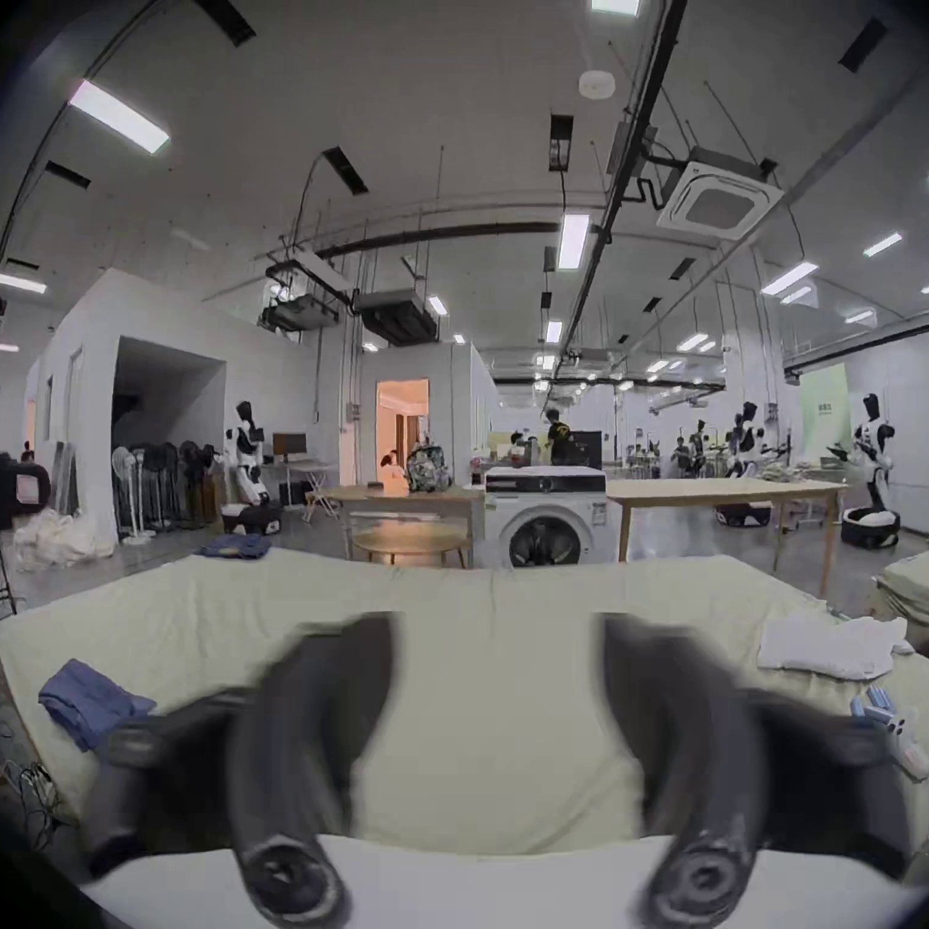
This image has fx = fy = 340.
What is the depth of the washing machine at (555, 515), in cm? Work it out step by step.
True size ≈ 60.4 cm
Edges: (485, 518), (609, 514)
Size in the image = sqrt((609 - 485)^2 + (518 - 514)^2) = 124 px
Distance = focal length * true size / size in the image = 340 * 60.4 / 124 = 165.6 cm
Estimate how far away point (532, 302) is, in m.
8.496
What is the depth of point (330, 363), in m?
6.056
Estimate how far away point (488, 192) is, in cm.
456.9
